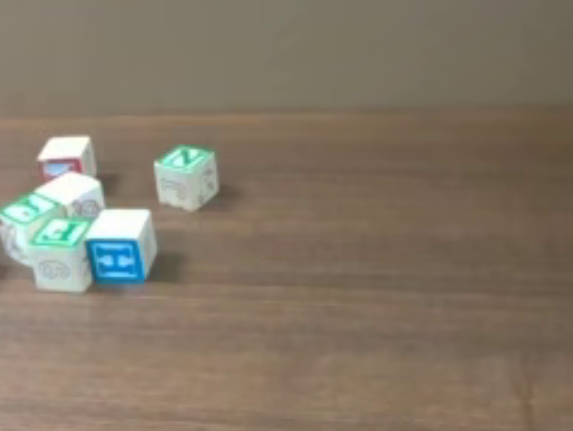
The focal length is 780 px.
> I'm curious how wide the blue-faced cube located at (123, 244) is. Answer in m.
0.037 m, roughly.
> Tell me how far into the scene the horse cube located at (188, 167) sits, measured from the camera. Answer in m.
It's about 0.498 m away.
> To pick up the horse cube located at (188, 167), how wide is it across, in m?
Approximately 0.039 m.
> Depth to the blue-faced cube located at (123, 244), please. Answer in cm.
That's 42.9 cm.
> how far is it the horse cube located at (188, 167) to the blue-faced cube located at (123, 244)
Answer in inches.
About 3.4 in, straight-line.
